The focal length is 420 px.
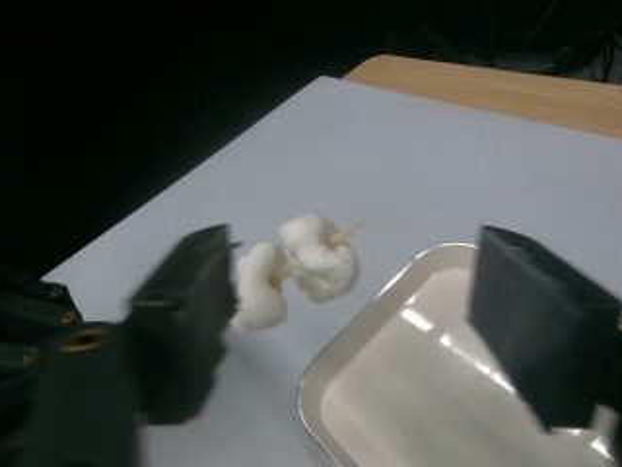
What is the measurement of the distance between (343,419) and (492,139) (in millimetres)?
260

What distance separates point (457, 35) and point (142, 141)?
1043 mm

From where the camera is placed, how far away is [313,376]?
0.246 meters

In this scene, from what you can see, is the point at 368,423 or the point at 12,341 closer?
the point at 12,341

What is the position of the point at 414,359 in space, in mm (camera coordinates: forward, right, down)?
(246, 61, 73)

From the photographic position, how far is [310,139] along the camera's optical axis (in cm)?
45.8

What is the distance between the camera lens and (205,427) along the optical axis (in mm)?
263

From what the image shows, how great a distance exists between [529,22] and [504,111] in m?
1.088

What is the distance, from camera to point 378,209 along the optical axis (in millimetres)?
347

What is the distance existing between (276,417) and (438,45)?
1335 mm

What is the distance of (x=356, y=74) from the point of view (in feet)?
1.877

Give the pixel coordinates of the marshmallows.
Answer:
[296,267]

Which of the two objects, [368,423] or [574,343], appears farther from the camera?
[368,423]

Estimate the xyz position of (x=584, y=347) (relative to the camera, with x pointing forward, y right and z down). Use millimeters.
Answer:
(66, 43, 18)

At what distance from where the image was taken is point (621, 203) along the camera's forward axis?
0.274 meters

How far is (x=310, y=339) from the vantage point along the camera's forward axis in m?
0.282

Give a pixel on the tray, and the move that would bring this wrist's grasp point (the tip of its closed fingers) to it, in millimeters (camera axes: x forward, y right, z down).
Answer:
(356,360), offset (145, 19, 71)

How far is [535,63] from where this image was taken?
4.278 feet

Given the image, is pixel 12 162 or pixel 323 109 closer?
pixel 323 109
